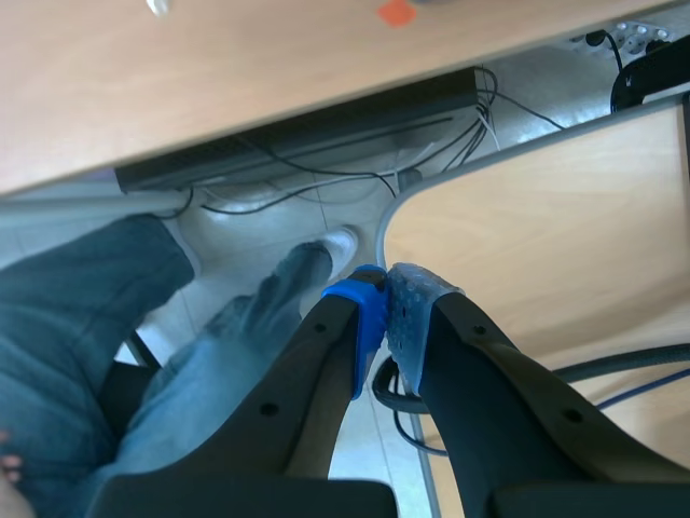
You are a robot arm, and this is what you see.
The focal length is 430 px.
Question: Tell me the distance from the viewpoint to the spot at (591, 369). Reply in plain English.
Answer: The range from the camera to the spot at (591, 369) is 323 millimeters.

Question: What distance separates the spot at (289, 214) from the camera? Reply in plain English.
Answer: In this image, the depth of the spot at (289, 214) is roughly 1129 millimeters.

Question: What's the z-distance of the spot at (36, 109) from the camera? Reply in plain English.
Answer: From the look of it, the spot at (36, 109) is 367 millimeters from the camera.

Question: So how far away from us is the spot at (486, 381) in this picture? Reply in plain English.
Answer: From where the picture was taken, the spot at (486, 381) is about 80 millimeters away.

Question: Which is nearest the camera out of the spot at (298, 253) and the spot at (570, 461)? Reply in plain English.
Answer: Checking the spot at (298, 253) against the spot at (570, 461), the one with less depth is the spot at (570, 461).

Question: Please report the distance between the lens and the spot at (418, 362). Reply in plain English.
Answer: The spot at (418, 362) appears at a camera distance of 112 millimeters.

